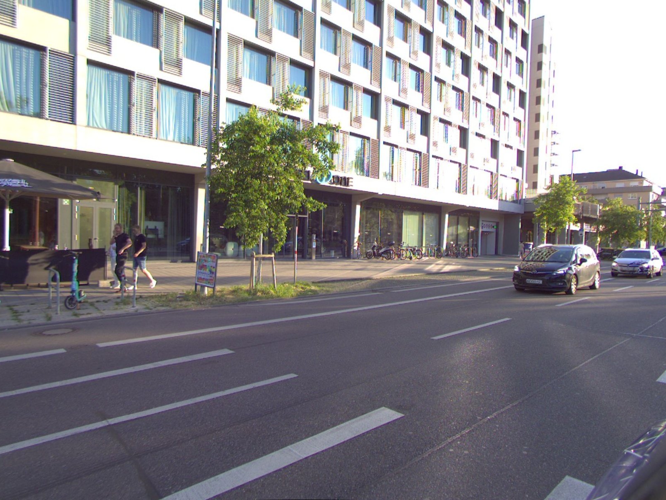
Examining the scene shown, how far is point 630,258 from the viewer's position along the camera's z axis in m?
22.6

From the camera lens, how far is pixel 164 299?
1026 cm

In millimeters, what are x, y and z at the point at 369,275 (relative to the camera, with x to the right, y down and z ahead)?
(1527, 1033, 17598)

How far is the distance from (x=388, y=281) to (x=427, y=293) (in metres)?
3.01

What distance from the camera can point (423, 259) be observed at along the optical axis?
28119mm

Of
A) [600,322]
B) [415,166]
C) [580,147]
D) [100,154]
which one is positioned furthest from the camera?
[580,147]

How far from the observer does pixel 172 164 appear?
17351 mm

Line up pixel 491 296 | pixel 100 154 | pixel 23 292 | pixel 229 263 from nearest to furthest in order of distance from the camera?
1. pixel 23 292
2. pixel 491 296
3. pixel 100 154
4. pixel 229 263

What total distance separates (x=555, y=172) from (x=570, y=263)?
251 feet

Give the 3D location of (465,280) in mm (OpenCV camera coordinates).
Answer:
(5741, 1255, 18380)

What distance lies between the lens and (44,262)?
1066cm

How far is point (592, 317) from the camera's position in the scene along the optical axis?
30.0ft

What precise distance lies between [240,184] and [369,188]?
50.3 feet

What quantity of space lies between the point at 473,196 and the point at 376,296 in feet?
83.9

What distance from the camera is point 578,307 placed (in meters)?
10.7

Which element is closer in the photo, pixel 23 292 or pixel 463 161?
pixel 23 292

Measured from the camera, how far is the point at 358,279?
16.5 m

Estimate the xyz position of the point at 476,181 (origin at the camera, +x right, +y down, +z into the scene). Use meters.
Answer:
(12.19, -5.65, 36.13)

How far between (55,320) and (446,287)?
12.2m

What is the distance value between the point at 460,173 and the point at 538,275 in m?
21.5

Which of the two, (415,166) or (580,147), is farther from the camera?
(580,147)

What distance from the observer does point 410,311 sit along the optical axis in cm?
978

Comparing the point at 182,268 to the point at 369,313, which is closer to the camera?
the point at 369,313
